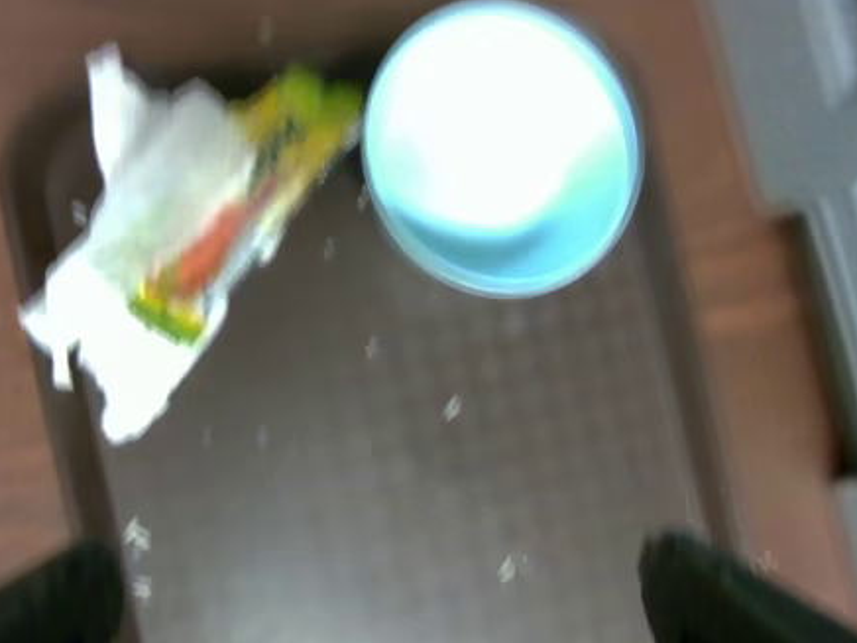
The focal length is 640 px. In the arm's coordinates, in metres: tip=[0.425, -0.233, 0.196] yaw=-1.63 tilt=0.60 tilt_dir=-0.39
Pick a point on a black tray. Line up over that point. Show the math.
Black tray: at (396, 551)
Going straight down, the gripper lands at: (275, 458)
Offset right in the picture ~ 0.057 m
Offset up in the picture ~ -0.042 m
Picture right, in the arm's axes = (cos(yaw), sin(yaw)) = (cos(-1.63), sin(-1.63)) = (-0.059, -0.998)
Picture up, in the arm's axes = (-sin(yaw), cos(yaw)) = (0.998, -0.059)
Move = offset right * picture right + offset up * picture up = 0.057 * (-0.059, -0.998) + (-0.042) * (0.998, -0.059) = (-0.045, -0.054) m
New position = tip + move = (0.425, -0.233) + (-0.045, -0.054) = (0.380, -0.287) m
Distance to move = sqrt((-0.045)**2 + (-0.054)**2) = 0.070 m
Lined up before moving (within 0.02 m)? 0.070 >= 0.02, so no
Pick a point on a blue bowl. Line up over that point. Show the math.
Blue bowl: at (500, 124)
Going straight down, the gripper lands at: (275, 458)
Offset right in the picture ~ 0.099 m
Offset up in the picture ~ 0.158 m
Picture right, in the arm's axes = (cos(yaw), sin(yaw)) = (cos(-1.63), sin(-1.63)) = (-0.059, -0.998)
Picture up, in the arm's axes = (-sin(yaw), cos(yaw)) = (0.998, -0.059)
Move = offset right * picture right + offset up * picture up = 0.099 * (-0.059, -0.998) + 0.158 * (0.998, -0.059) = (0.152, -0.108) m
New position = tip + move = (0.425, -0.233) + (0.152, -0.108) = (0.577, -0.341) m
Distance to move = sqrt(0.152**2 + (-0.108)**2) = 0.186 m
Lined up before moving (within 0.02 m)? 0.186 >= 0.02, so no
